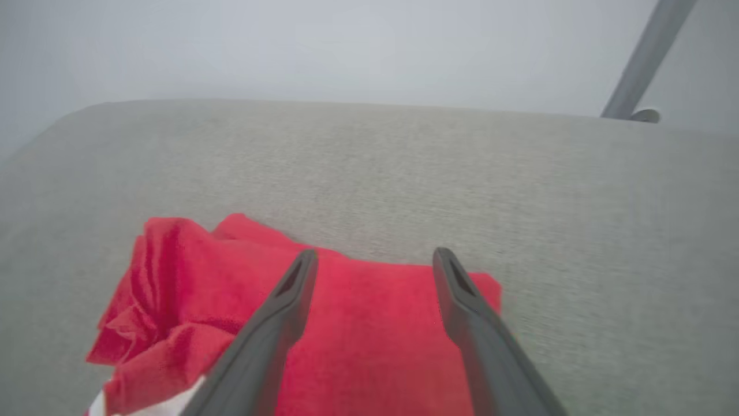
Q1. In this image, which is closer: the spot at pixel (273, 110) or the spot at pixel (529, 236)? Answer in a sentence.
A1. It looks like the spot at pixel (529, 236) is nearer.

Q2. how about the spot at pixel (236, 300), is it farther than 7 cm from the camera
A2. yes

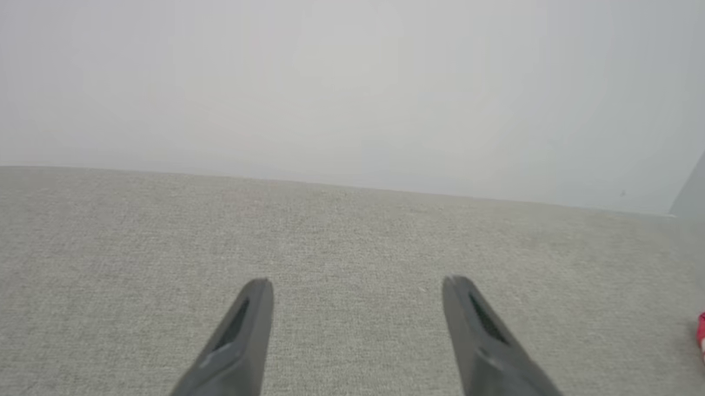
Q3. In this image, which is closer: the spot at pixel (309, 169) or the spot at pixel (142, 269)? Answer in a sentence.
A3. It looks like the spot at pixel (142, 269) is nearer.

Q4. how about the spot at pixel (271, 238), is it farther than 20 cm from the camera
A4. yes

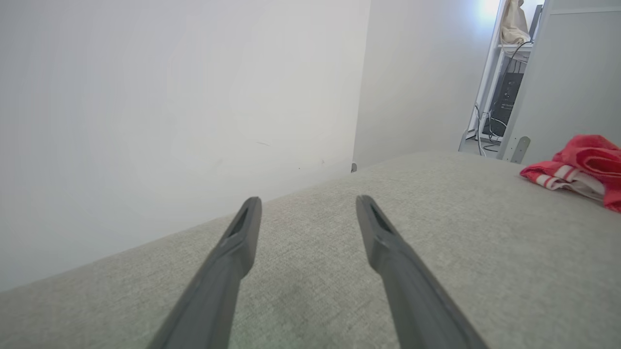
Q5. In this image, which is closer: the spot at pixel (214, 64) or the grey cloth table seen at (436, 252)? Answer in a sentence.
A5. It looks like the grey cloth table seen at (436, 252) is nearer.

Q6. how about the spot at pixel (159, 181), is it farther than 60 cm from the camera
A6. no

